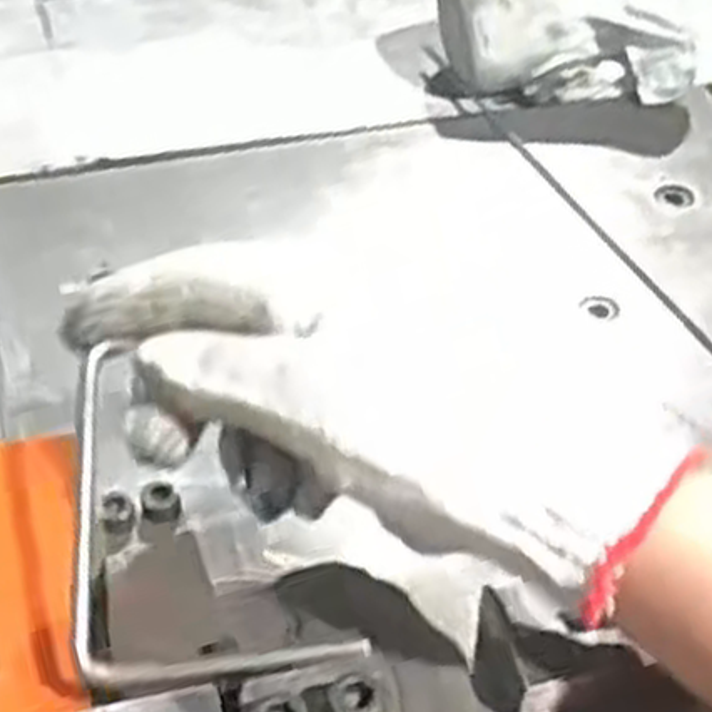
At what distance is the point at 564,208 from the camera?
1.910ft

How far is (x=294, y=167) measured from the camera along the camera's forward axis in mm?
617

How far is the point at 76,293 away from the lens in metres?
0.40

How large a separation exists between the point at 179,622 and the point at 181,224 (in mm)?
240

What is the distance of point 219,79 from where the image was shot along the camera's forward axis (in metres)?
0.67

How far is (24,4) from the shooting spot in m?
0.72

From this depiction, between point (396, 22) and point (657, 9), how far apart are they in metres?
0.14

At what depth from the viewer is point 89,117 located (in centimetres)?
63.9

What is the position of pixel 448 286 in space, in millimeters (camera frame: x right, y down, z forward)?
(38, -28, 551)

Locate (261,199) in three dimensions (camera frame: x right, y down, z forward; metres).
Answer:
(-0.043, -0.070, 0.601)

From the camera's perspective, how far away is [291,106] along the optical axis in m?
0.66

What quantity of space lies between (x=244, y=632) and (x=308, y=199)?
243 millimetres

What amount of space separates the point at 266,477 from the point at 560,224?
0.777 feet

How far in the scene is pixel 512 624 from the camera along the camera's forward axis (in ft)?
1.30

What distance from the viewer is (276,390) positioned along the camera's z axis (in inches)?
14.15

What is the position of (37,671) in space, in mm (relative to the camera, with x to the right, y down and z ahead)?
(-97, 96, 390)

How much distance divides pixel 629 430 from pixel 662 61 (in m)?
0.22
